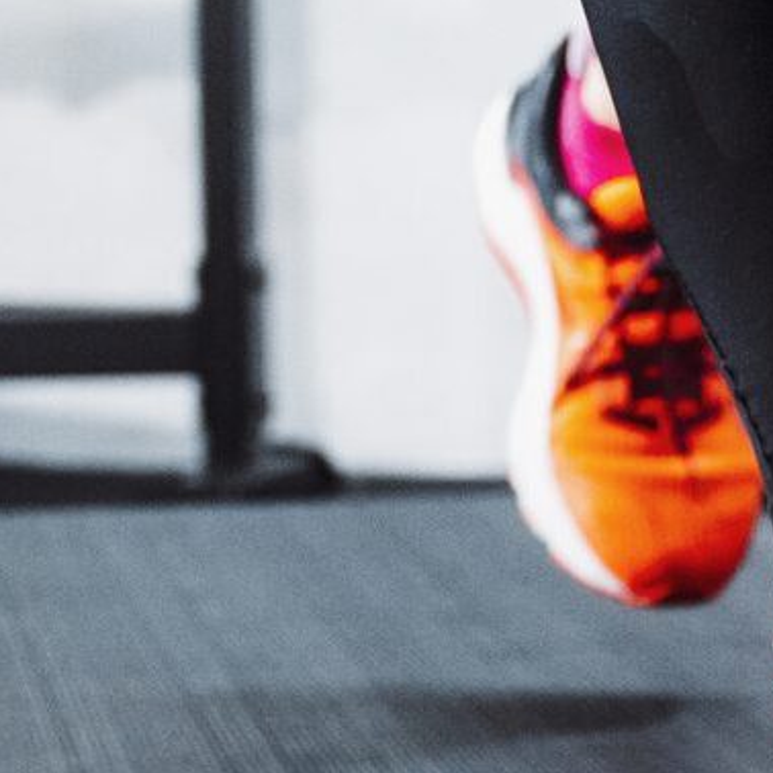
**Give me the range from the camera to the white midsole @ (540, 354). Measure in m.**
Somewhere near 1.534 m.

